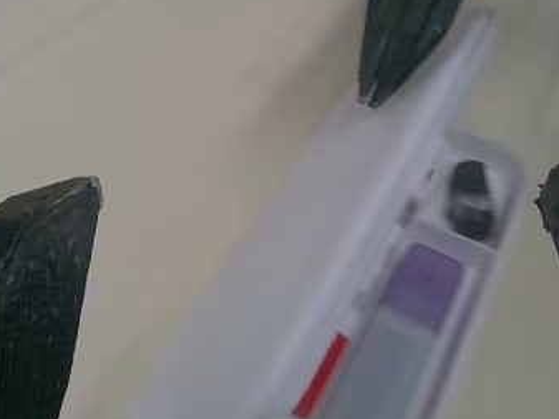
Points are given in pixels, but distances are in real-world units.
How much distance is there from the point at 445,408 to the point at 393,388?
0.02m

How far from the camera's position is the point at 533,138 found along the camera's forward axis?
326 millimetres

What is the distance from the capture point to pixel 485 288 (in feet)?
0.90

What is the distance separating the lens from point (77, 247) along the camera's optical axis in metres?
0.09

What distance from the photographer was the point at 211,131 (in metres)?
0.32

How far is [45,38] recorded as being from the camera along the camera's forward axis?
0.37m

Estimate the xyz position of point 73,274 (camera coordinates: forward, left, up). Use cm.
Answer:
(9.1, 2.8, -0.9)

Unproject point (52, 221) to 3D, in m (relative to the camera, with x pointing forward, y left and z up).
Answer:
(0.082, 0.029, -0.001)

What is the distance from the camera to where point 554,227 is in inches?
4.01

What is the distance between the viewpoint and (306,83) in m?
0.34

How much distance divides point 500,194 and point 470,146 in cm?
3.0

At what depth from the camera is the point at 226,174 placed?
0.998 feet

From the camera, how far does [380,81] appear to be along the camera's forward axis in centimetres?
22.8

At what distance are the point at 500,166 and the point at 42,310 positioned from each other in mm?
273

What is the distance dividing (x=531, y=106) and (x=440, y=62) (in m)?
0.07

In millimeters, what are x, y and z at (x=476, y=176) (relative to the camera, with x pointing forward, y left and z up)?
(308, -92, 16)
